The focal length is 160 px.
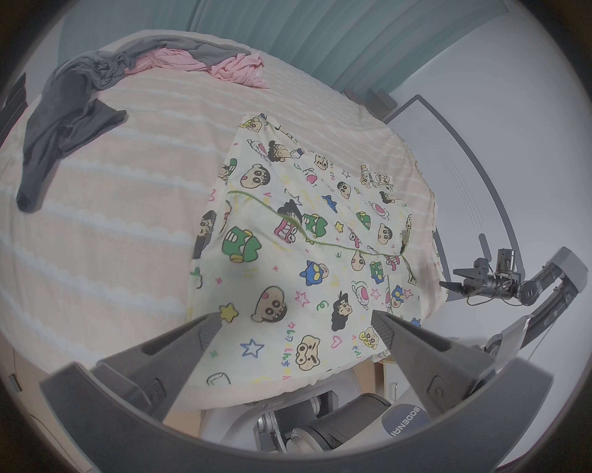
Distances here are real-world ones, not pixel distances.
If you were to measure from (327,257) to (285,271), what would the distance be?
88 mm

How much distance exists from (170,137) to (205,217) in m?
0.16

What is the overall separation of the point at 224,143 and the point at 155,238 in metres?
0.19

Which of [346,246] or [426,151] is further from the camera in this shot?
[426,151]

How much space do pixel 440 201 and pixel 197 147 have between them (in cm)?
116.7

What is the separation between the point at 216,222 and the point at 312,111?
21.40 inches

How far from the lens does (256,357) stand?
6.14 inches

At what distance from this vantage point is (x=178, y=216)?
6.66 inches

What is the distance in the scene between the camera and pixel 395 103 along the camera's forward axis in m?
1.00

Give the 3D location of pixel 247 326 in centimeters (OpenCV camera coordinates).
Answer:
(-5.5, 10.5, 16.5)

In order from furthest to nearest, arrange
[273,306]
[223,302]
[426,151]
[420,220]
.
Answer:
[426,151] > [420,220] > [273,306] > [223,302]

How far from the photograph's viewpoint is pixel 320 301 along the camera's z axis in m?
0.23

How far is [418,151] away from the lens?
87.1 cm

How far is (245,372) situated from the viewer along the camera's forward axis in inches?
5.67

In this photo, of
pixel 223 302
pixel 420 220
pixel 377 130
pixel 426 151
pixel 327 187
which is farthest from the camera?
pixel 426 151

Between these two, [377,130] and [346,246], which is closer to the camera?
[346,246]

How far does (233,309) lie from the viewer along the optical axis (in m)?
0.17

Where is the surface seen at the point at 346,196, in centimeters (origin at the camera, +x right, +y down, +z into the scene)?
(12.0, -9.5, 36.0)

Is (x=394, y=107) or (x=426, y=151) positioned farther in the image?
(x=394, y=107)

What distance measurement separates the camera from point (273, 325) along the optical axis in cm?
17.9

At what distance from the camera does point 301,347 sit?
7.30 inches

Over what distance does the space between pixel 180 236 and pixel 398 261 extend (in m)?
0.43

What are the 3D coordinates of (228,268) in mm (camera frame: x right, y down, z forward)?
(-79, 38, 179)
